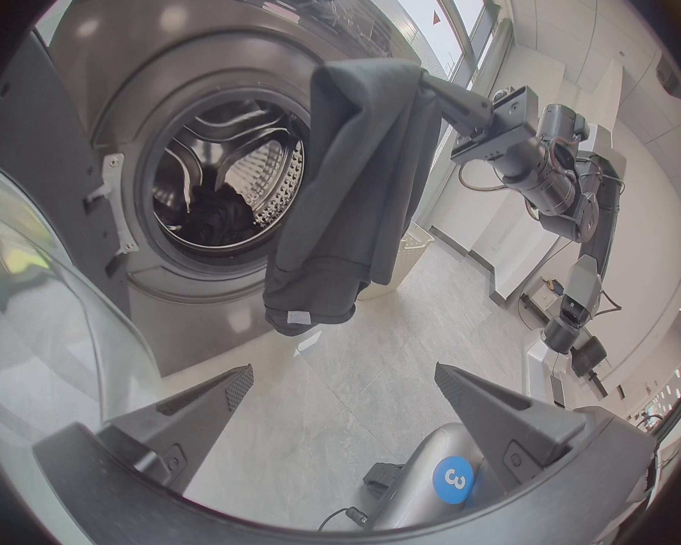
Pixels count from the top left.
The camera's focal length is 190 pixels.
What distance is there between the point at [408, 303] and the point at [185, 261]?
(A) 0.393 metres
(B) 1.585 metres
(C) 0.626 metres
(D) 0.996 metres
(D) 0.996 metres
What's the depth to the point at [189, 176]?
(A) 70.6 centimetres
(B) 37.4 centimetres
(B) 37.4 centimetres
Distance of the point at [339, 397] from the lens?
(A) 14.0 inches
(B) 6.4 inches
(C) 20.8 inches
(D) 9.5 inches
(C) 20.8 inches
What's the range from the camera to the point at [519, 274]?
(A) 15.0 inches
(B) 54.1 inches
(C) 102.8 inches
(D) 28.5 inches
(B) 54.1 inches
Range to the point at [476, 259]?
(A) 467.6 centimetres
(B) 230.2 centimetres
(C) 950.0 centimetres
(B) 230.2 centimetres
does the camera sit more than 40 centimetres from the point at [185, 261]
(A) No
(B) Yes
(A) No
